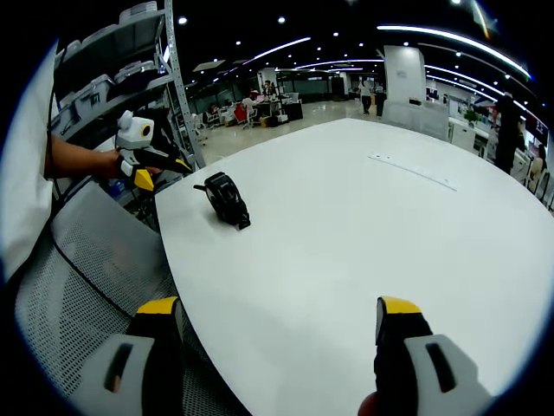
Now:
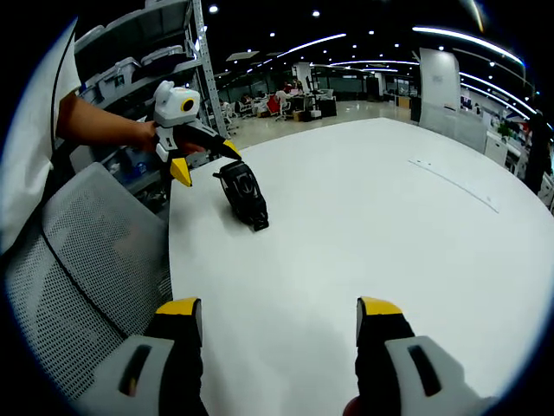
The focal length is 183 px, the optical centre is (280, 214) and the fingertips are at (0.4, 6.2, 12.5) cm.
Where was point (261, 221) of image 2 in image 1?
[244, 221]
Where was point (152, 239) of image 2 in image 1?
[149, 247]
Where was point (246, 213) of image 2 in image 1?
[231, 216]
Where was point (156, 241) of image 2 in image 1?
[152, 249]
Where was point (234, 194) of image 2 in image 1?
[219, 201]
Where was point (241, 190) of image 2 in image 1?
[226, 197]
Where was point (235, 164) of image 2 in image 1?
[218, 175]
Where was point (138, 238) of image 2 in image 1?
[138, 247]
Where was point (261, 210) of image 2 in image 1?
[243, 211]
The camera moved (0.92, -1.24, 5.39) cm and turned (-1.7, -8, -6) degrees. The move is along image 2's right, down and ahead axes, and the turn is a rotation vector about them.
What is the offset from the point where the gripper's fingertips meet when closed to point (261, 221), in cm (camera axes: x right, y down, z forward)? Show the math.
In image 1: (244, 221)
Lens distortion: small
Corrected for the turn = (244, 221) rotated by (1.7, 8, 6) degrees = (270, 213)
Shift in x = 270 − 261 = 9 px, too small to triangulate
Depth by eye ≈ 26.8 cm
Right of the camera = (x − centre x) × depth ÷ focal length = (261 − 280) × 26.8 ÷ 183 = -2.8 cm
Down from the camera = (y − centre y) × depth ÷ focal length = (221 − 214) × 26.8 ÷ 183 = 1.0 cm
From the fingertips = (right, down, depth) − fingertips = (-2.8, 1.0, 26.8) − (0.4, 6.2, 12.5) = (-3.2, -5.2, 14.3) cm
Is that point where the fingertips would close? no
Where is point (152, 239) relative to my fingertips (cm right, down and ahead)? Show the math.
In image 1: (149, 247)
Lens distortion: too large to triangulate
Depth by eye ≈ 26.2 cm
Right of the camera ≈ -22.3 cm
Down from the camera ≈ 4.4 cm
From the fingertips = (right, down, depth) − fingertips = (-22.3, 4.4, 26.2) − (0.4, 6.2, 12.5) = (-22.7, -1.8, 13.7) cm
Is that point where the fingertips would close? no
